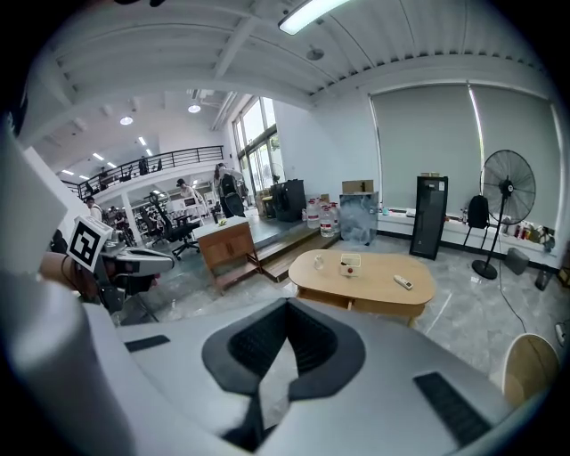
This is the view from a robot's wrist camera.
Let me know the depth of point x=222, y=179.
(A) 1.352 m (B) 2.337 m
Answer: (B)
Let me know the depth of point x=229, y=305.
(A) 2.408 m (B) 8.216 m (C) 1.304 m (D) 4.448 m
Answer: (C)
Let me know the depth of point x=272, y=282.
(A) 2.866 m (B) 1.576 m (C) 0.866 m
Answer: (B)
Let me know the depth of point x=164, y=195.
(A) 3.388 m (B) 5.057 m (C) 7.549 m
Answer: (B)
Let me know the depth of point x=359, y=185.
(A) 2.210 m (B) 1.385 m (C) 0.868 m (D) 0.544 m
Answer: (A)
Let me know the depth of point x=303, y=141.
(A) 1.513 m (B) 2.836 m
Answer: (B)
